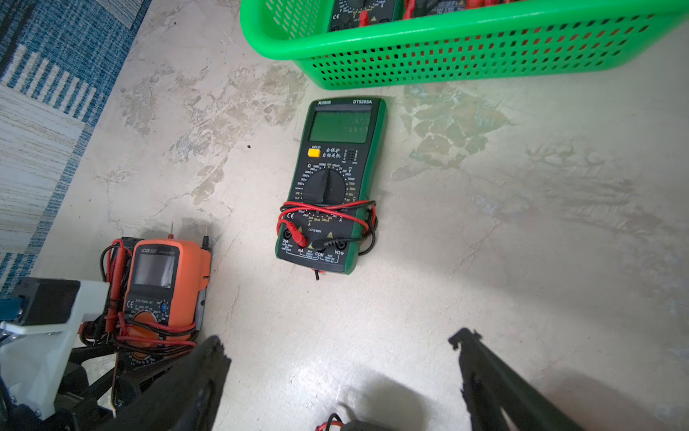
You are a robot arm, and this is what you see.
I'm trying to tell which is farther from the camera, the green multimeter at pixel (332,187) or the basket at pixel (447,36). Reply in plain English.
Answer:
Farther: the green multimeter
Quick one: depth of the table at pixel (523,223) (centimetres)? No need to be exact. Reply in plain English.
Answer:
Depth: 21 cm.
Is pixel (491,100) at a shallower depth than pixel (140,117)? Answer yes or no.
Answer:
yes
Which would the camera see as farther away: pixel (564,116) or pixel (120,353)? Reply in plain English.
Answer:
Pixel (120,353) is the more distant one.
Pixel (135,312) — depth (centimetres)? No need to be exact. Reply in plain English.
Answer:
Estimated at 26 cm.
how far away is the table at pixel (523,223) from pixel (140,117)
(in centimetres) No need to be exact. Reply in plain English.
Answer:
56 cm or so.
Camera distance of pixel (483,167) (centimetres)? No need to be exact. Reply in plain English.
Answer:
Looks like 23 cm.
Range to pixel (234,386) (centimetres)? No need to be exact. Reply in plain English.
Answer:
26 cm from the camera.
